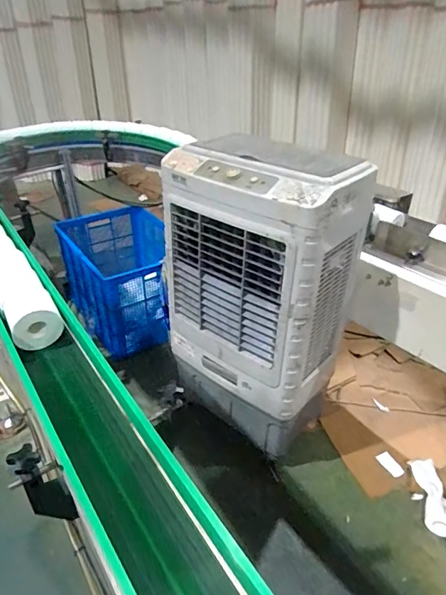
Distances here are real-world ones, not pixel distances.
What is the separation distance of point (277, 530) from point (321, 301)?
81.1cm

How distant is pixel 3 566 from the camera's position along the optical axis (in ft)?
4.38

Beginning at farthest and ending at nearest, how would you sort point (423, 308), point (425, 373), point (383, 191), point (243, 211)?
point (425, 373) > point (383, 191) > point (423, 308) > point (243, 211)

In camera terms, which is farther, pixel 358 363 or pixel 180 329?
pixel 358 363

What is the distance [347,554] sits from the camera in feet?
4.60

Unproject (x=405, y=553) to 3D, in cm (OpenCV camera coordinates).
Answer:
(60.8, 85.5, 140.1)

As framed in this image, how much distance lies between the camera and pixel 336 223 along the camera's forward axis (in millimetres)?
1115

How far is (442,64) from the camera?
2.33 meters

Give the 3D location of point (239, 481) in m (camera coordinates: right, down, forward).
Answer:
(0.063, 0.693, 1.583)

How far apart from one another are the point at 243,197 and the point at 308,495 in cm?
110.5

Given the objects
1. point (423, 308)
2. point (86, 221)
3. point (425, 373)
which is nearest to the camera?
point (423, 308)

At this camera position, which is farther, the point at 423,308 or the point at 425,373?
the point at 425,373

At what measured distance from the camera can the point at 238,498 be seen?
154.0 cm

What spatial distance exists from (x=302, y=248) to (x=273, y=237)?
0.12 m

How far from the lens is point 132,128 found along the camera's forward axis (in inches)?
79.99

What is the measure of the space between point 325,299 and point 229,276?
303mm

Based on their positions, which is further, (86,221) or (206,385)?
(86,221)

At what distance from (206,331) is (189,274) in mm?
217

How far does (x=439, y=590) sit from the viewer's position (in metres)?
1.30

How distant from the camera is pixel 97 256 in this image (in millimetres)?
2590

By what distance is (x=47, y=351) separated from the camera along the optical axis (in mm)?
954

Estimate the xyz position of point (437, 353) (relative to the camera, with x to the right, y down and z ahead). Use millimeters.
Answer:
(684, 180, 1341)

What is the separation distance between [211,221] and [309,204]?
33.8 centimetres
